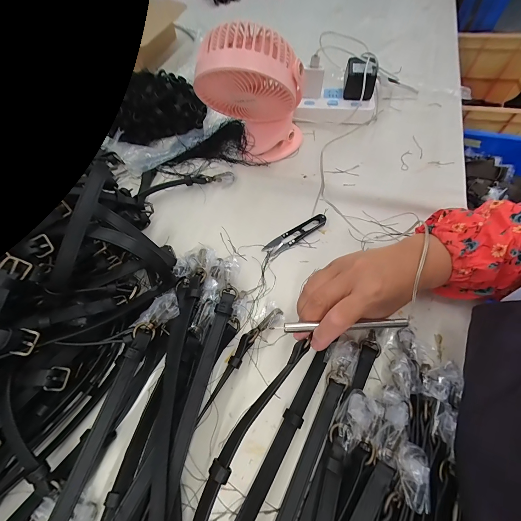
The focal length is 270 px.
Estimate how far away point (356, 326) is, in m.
0.259
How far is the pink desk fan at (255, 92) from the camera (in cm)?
38.1
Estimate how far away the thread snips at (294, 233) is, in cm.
38.3
